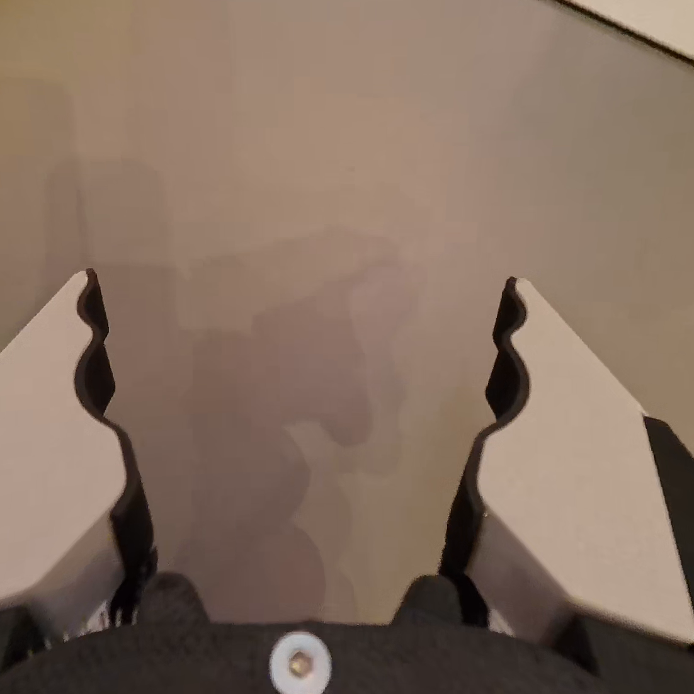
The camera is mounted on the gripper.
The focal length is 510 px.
As the crow flies, the surface at (x=4, y=63) to the bare grey table at (x=283, y=106) is 14 centimeters.
The image puts the bare grey table at (x=283, y=106) at a depth of 22 centimeters.
Relative to the camera, the surface at (x=144, y=218) sits at a depth of 20 centimeters.
